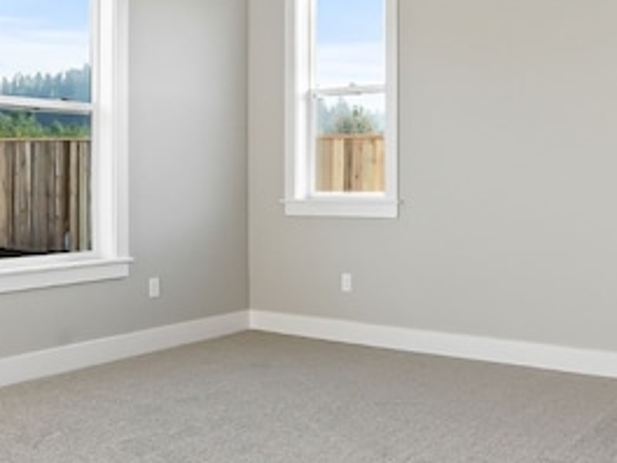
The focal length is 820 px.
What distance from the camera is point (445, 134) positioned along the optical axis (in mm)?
4952

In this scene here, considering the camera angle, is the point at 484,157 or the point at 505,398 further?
the point at 484,157

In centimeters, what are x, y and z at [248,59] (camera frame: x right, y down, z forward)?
(-41, -123, 589)

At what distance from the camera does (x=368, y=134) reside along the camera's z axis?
544cm

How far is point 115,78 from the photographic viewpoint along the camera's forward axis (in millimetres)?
5056

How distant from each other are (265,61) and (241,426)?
9.67 feet

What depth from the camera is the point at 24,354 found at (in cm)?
464

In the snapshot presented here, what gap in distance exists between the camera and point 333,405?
156 inches

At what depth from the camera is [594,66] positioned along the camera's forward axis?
4321 millimetres

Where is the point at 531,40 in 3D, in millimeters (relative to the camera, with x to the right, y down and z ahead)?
(1282, -1093, 4551)

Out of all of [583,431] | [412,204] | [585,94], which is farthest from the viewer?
[412,204]

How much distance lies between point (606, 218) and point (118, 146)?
2.89 meters

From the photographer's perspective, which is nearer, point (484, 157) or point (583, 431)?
point (583, 431)

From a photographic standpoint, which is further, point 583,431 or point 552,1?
point 552,1

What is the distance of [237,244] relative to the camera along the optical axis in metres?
5.92

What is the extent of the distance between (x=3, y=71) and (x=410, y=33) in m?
2.35

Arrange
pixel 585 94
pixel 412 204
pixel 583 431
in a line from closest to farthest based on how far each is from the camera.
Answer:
pixel 583 431, pixel 585 94, pixel 412 204

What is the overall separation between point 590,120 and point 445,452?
209 centimetres

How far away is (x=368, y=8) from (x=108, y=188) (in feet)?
6.64

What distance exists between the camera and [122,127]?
510 cm

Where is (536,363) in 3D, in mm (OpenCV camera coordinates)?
(1305, 746, 4637)

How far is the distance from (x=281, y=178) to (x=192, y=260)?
823 mm

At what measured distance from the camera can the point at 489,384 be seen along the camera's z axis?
427cm
